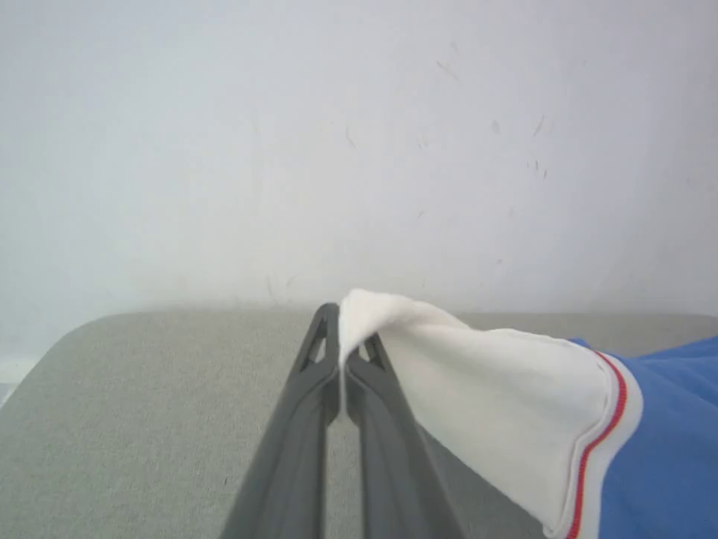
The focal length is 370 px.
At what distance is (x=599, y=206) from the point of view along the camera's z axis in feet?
2.021

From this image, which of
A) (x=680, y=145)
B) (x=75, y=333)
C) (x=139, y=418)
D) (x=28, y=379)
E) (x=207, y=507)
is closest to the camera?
(x=207, y=507)

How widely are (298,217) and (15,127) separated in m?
0.401

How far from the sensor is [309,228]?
0.592 metres

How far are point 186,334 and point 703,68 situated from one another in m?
0.823

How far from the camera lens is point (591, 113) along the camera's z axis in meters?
0.533

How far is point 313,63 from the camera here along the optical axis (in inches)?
18.49

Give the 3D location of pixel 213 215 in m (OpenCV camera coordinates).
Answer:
(-0.223, -0.083, 0.566)

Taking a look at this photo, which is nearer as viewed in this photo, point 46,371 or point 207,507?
point 207,507

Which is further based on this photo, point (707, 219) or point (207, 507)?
point (707, 219)

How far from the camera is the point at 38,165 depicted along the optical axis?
50.4 cm

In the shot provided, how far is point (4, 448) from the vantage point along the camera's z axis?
0.342 m

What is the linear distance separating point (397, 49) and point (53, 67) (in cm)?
43.7

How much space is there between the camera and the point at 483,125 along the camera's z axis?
1.737ft

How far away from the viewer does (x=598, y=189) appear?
1.966ft

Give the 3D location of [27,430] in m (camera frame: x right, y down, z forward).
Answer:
(-0.332, 0.162, 0.359)

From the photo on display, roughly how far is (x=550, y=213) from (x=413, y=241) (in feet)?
0.755

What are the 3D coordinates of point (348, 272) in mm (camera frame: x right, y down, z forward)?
(-19, 6, 641)

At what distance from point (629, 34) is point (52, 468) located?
0.826 meters

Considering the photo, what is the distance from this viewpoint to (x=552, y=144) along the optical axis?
553mm

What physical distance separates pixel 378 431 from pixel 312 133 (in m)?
0.503

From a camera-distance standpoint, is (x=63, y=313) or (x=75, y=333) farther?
(x=63, y=313)

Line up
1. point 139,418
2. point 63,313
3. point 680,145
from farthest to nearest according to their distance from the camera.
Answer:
point 63,313
point 680,145
point 139,418
